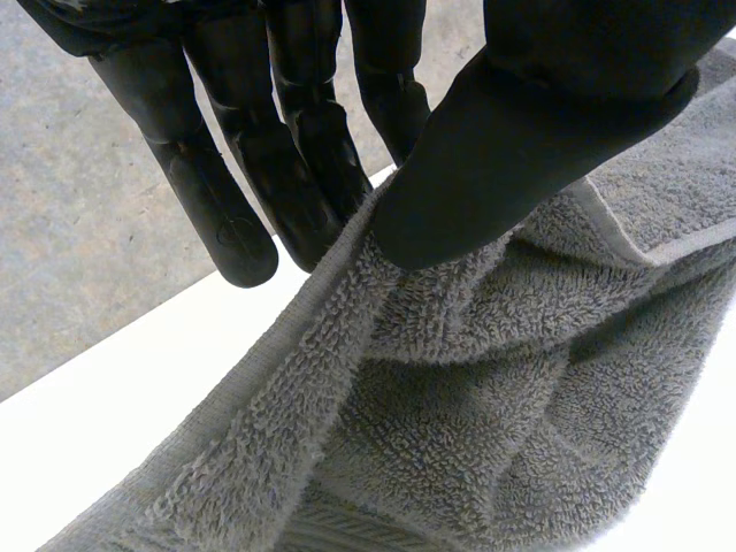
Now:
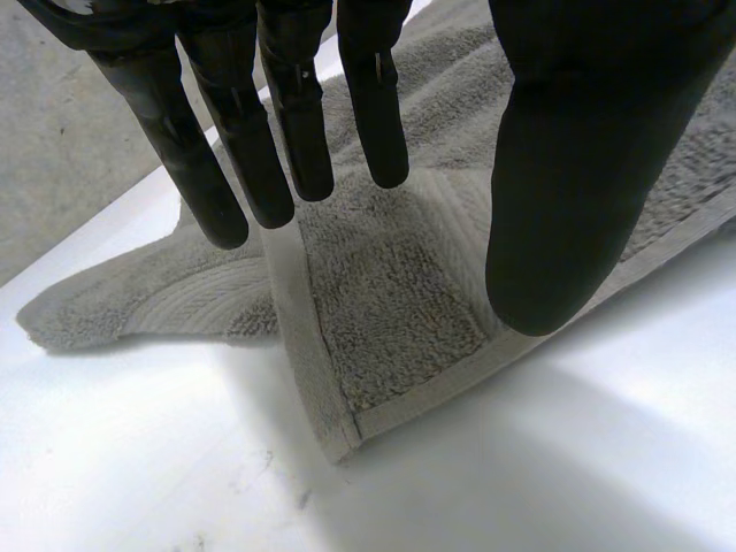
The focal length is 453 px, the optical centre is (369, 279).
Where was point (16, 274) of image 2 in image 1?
[63, 363]
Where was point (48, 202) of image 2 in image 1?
[106, 300]
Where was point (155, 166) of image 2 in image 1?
[207, 273]
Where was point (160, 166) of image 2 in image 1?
[212, 273]
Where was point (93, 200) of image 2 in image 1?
[146, 300]
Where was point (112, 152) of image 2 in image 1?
[171, 258]
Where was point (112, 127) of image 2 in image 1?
[175, 236]
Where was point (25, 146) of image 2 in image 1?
[97, 250]
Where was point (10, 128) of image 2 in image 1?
[88, 234]
